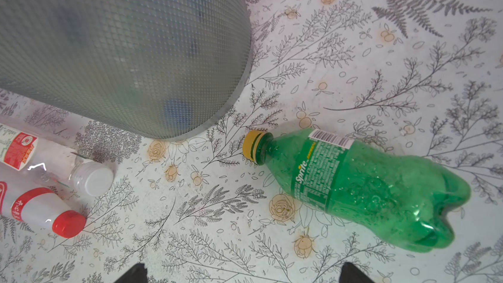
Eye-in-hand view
If the bottle at pixel (395, 194) were slid straight toward the yellow cap at pixel (253, 137), would it move right or left across the image?

left

For a person standing opposite the camera and facing it, which side of the bottle at pixel (395, 194) is the yellow cap at pixel (253, 137) on from their point of view, left or right?

right

To make 'the yellow cap at pixel (253, 137) is ___ the camera than the bottle at pixel (395, 194)' true, which would you put in the blank, farther from or closer to?

farther from

If the camera's view of one object were obstructed by the other after lining them up, which would be getting obstructed, the yellow cap at pixel (253, 137) or the bottle at pixel (395, 194)?

the yellow cap

